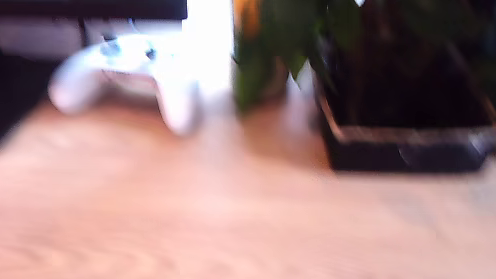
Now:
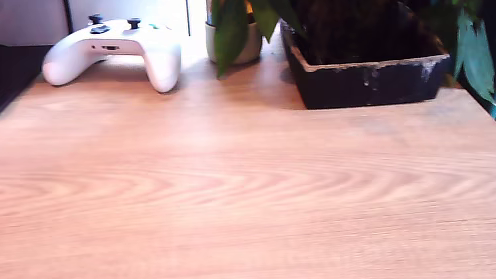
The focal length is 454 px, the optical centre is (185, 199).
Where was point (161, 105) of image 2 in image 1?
[175, 152]
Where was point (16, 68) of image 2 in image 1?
[26, 87]
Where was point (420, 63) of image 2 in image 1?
[465, 138]
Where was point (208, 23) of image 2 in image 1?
[233, 57]
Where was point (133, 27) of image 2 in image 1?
[150, 58]
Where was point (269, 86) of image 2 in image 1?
[294, 135]
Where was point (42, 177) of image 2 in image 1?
[40, 241]
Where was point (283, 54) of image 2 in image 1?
[314, 92]
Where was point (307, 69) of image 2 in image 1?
[336, 133]
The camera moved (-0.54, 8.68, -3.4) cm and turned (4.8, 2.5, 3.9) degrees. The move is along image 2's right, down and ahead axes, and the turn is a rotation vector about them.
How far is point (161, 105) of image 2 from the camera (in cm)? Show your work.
Match in image 1: (175, 152)
Lens distortion: small
Without the rotation = (175, 152) rotated by (-4.8, -2.5, -3.9) degrees = (153, 192)
Disparity in y = 192 − 105 = 87 px
Pixels from centre = 192 − 199 = -7 px
Depth = (focal length × move down − pixels from centre × move ahead) / disparity = (454 × 8.68 − (-7) × (-3.4)) / 87 = (3940.72 − 23.8) / 87 = 3916.92 / 87 = 45.0 cm
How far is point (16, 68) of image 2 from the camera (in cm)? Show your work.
Match in image 1: (26, 87)
Lens distortion: small
Without the rotation = (26, 87) rotated by (-4.8, -2.5, -3.9) degrees = (0, 137)
Disparity in y = 137 − 68 = 69 px
Pixels from centre = 137 − 199 = -62 px
Depth = (focal length × move down − pixels from centre × move ahead) / disparity = (454 × 8.68 − (-62) × (-3.4)) / 69 = (3940.72 − 210.8) / 69 = 3729.92 / 69 = 54.1 cm
